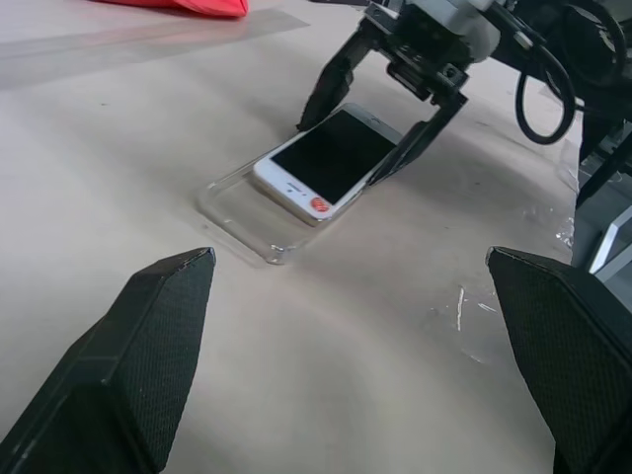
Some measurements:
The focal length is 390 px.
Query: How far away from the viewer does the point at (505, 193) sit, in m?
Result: 0.320m
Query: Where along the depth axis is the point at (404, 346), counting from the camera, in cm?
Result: 18.0cm
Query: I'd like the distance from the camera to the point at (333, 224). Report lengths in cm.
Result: 23.2cm
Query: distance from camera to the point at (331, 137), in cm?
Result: 28.2cm
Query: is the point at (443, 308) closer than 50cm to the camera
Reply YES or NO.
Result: YES
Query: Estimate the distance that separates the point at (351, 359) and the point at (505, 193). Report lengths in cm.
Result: 22.7cm
